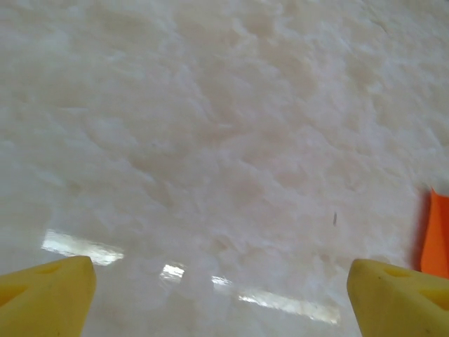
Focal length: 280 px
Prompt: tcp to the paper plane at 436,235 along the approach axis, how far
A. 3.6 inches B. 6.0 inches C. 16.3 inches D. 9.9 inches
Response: B

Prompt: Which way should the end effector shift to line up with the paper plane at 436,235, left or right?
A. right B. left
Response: A

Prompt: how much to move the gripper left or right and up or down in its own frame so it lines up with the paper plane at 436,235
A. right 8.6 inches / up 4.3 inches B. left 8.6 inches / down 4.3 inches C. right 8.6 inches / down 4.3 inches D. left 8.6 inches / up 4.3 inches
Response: C

